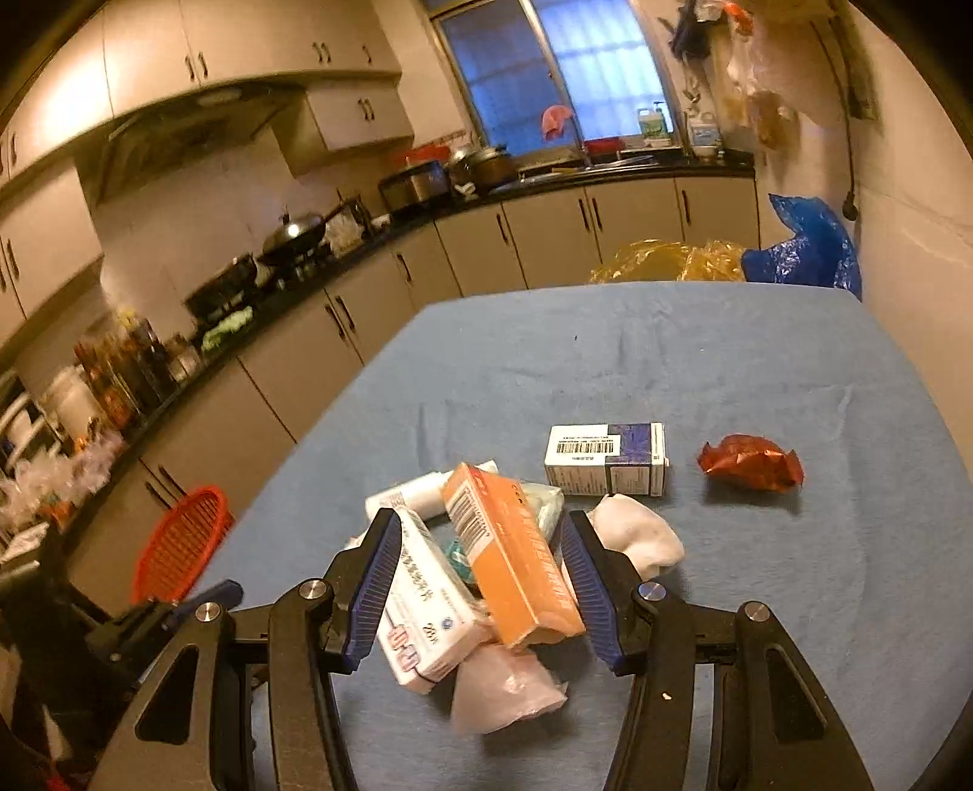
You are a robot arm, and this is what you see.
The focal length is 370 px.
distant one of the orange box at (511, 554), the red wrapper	red wrapper
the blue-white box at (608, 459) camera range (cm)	21.5
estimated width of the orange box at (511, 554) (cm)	3.7
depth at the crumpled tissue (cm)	15.4
